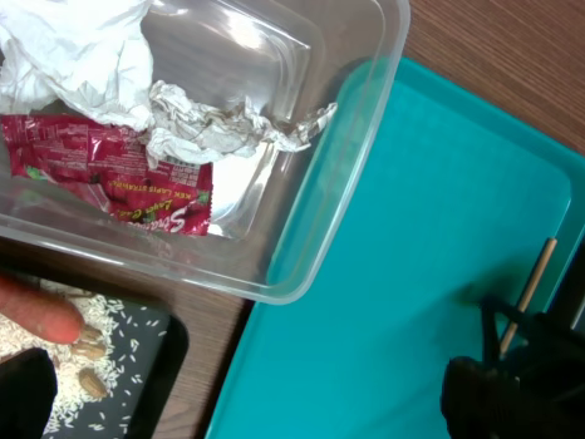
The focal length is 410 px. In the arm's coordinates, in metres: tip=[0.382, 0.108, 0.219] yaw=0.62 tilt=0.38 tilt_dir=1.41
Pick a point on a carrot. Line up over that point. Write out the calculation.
Carrot: pixel (43, 312)
Where the gripper would land: (173, 228)
Offset right in the picture ≈ -0.085 m
Offset up in the picture ≈ -0.057 m
Picture right, in the arm's axes = (cos(yaw), sin(yaw)) = (cos(0.62), sin(0.62)) = (0.814, 0.581)
Picture up, in the arm's axes = (-sin(yaw), cos(yaw)) = (-0.581, 0.814)
Move = offset right * picture right + offset up * picture up = -0.085 * (0.814, 0.581) + (-0.057) * (-0.581, 0.814) = (-0.036, -0.096) m
New position = tip + move = (0.382, 0.108) + (-0.036, -0.096) = (0.346, 0.012) m
Distance to move = sqrt((-0.036)^2 + (-0.096)^2) = 0.103 m
Lined up already (within 0.02 m)? 0.103 >= 0.02, so no
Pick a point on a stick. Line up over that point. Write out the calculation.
Stick: pixel (540, 267)
Where the gripper would land: (173, 228)
Offset right in the picture ≈ 0.367 m
Offset up in the picture ≈ -0.063 m
Picture right, in the arm's axes = (cos(yaw), sin(yaw)) = (cos(0.62), sin(0.62)) = (0.814, 0.581)
Picture up, in the arm's axes = (-sin(yaw), cos(yaw)) = (-0.581, 0.814)
Move = offset right * picture right + offset up * picture up = 0.367 * (0.814, 0.581) + (-0.063) * (-0.581, 0.814) = (0.335, 0.162) m
New position = tip + move = (0.382, 0.108) + (0.335, 0.162) = (0.717, 0.270) m
Distance to move = sqrt(0.335^2 + 0.162^2) = 0.372 m
Lined up already (within 0.02 m)? 0.372 >= 0.02, so no
